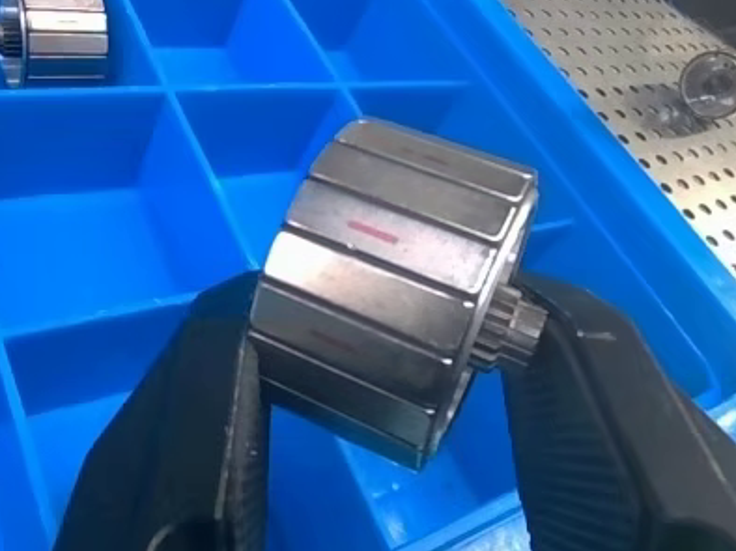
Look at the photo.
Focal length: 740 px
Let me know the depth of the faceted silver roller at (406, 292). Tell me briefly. Maybe 0.075 m.
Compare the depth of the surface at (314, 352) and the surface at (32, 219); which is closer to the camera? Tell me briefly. Closer: the surface at (314, 352)
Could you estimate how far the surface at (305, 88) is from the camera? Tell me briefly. 0.192 m from the camera.
